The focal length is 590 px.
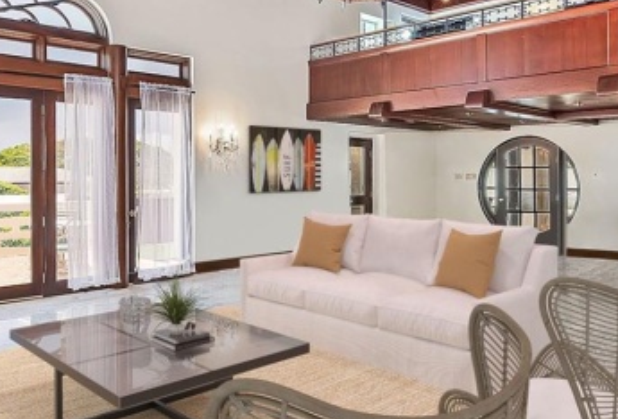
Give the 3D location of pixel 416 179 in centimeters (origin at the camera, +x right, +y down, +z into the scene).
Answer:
(198, -58, 1111)

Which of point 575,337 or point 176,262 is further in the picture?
point 176,262

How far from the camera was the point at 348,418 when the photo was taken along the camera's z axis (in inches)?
31.0

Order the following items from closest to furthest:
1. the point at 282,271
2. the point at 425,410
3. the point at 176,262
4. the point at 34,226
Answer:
the point at 425,410, the point at 282,271, the point at 34,226, the point at 176,262

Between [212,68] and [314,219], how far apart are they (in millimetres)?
3229

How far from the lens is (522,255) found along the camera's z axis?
4.09m

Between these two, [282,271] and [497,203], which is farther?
[497,203]

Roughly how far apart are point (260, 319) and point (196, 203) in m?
2.84

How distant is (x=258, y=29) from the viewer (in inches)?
317

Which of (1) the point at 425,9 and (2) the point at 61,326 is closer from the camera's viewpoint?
(2) the point at 61,326

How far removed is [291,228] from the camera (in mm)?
8489

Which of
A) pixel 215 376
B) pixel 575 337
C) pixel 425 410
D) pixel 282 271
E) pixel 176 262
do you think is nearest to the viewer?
pixel 575 337

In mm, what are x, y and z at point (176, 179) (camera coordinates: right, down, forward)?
(-1609, -371, 7051)

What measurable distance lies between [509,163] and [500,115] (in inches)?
88.7

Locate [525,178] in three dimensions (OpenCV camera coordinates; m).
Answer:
(3.75, -0.57, 10.47)

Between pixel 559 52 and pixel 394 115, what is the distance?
95.4 inches

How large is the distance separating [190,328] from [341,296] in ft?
4.38

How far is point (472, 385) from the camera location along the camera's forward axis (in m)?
3.56

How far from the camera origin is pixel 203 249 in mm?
7421

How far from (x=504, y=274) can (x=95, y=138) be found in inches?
172

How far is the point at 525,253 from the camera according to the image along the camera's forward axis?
4.09m

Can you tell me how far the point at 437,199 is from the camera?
11.5 metres

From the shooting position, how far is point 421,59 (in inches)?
299
